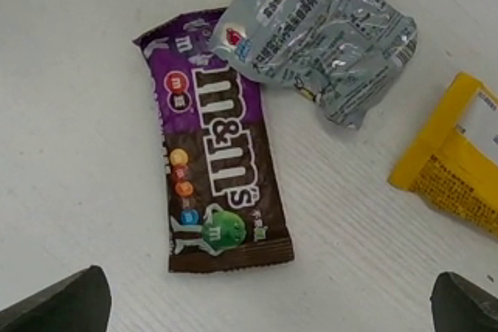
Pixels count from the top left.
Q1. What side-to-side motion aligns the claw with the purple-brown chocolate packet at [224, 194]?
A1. 3.0 cm to the left, approximately.

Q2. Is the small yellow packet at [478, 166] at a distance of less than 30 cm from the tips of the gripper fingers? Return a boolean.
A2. true

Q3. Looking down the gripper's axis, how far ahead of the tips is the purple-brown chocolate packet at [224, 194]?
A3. 11.8 cm or so.

